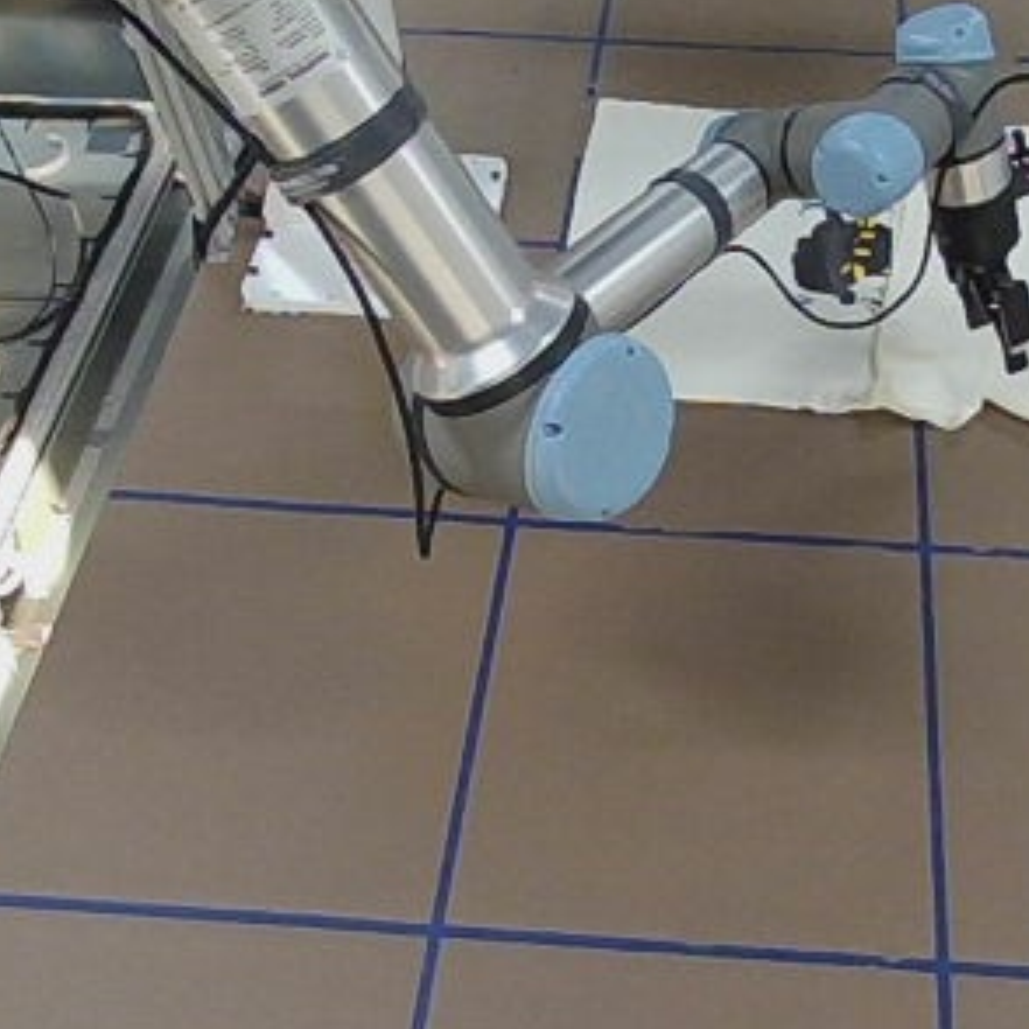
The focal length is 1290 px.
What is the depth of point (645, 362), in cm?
79.3
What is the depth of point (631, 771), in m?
1.101
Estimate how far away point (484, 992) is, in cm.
99.3
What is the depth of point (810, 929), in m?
1.021
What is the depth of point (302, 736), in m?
1.116
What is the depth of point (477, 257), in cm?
72.9
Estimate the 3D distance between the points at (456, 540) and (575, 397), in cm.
50.8
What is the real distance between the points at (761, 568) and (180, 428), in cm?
60.7
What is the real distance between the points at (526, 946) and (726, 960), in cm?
15.6
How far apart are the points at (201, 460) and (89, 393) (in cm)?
130.0
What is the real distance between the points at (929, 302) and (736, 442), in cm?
28.9
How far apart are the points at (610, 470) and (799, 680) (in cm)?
41.7
